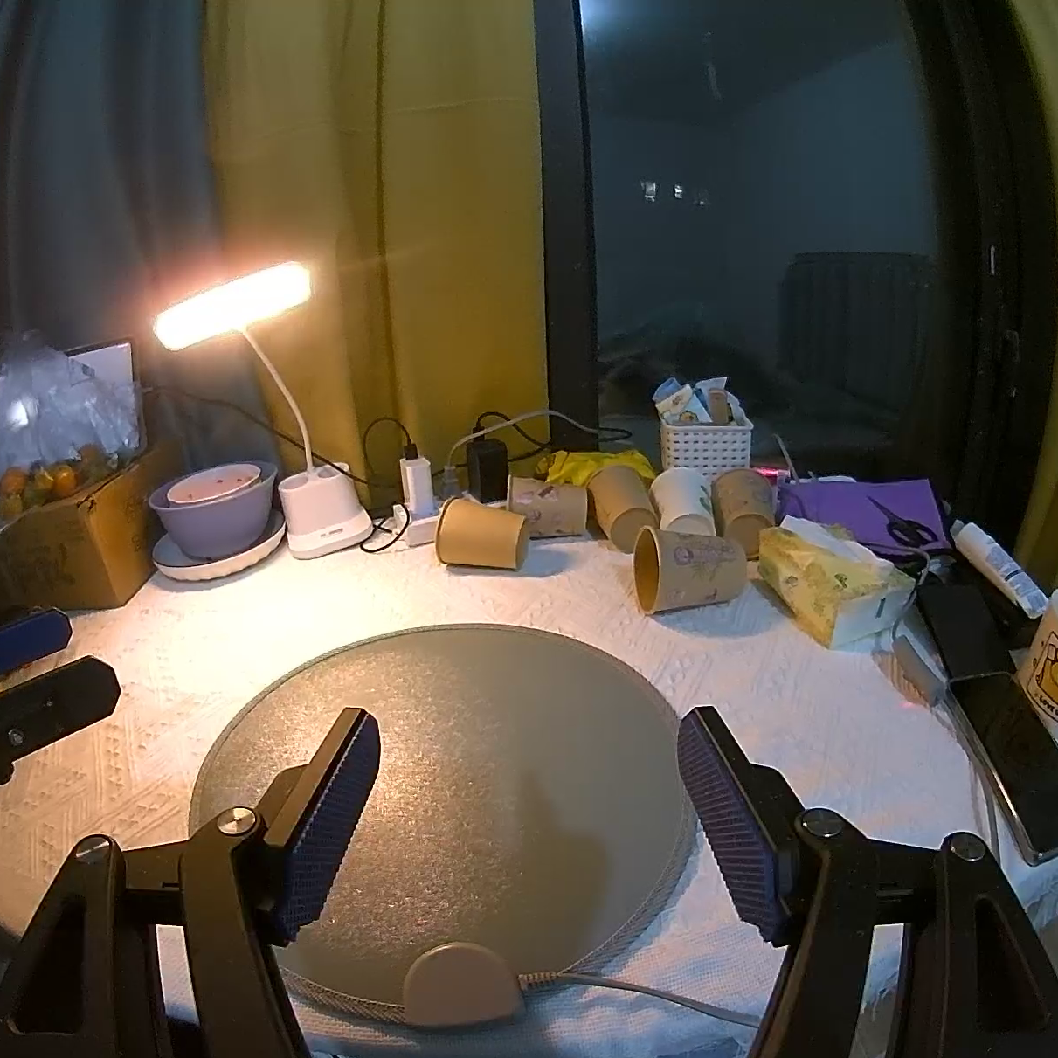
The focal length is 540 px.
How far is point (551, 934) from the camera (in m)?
0.21
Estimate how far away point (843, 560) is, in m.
0.37
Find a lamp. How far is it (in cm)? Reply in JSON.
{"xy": [324, 518], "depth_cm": 60.9}
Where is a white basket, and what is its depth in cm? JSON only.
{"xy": [712, 451], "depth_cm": 55.6}
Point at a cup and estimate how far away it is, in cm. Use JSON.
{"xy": [678, 570], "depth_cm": 40.8}
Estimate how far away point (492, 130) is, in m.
0.42
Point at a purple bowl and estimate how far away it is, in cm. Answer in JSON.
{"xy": [208, 530], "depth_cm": 51.9}
